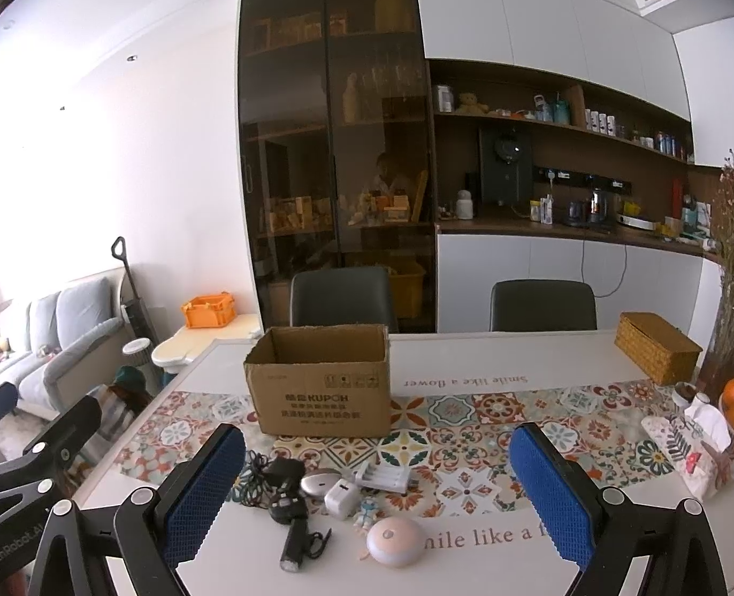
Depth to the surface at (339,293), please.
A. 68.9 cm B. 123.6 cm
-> B
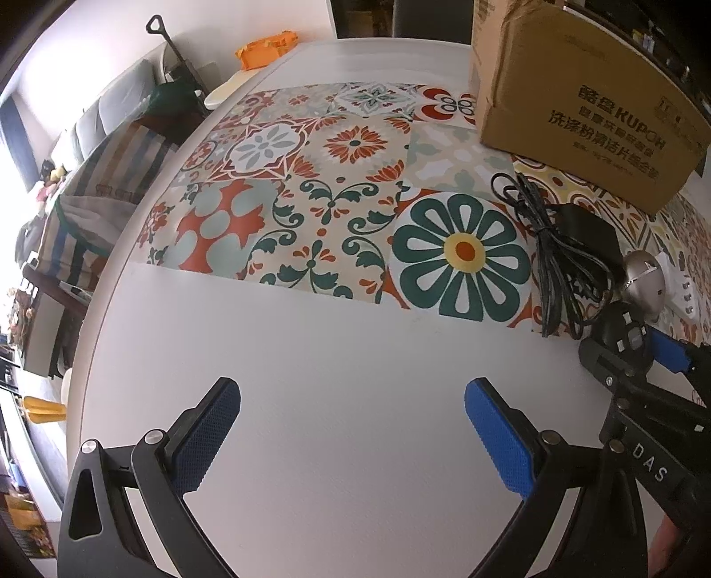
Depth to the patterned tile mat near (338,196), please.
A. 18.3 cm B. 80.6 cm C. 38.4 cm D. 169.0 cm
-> A
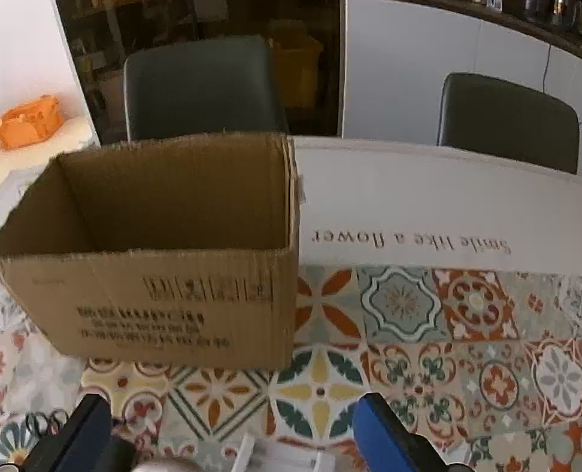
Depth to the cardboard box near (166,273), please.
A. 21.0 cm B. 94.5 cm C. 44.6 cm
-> A
